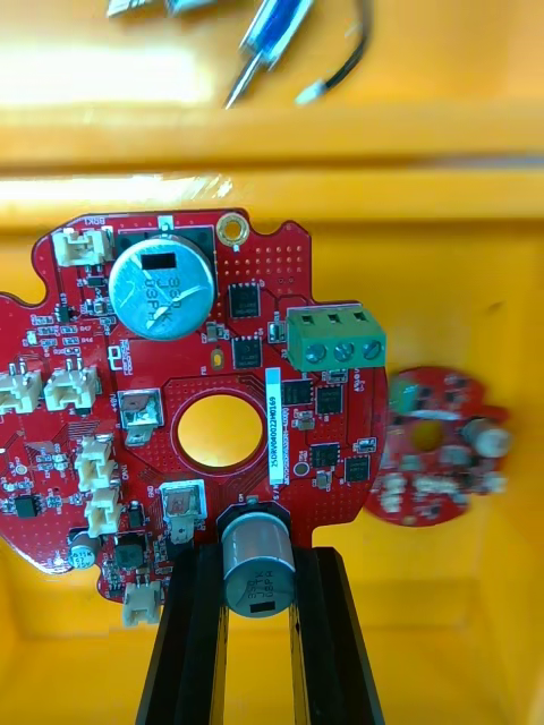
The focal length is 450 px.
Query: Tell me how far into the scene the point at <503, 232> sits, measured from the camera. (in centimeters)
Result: 20.8 centimeters
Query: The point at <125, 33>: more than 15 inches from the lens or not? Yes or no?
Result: no
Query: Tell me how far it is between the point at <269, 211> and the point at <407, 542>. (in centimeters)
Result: 22.5 centimeters
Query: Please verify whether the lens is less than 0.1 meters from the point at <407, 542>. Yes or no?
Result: no
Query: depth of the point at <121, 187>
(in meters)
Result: 0.140 meters
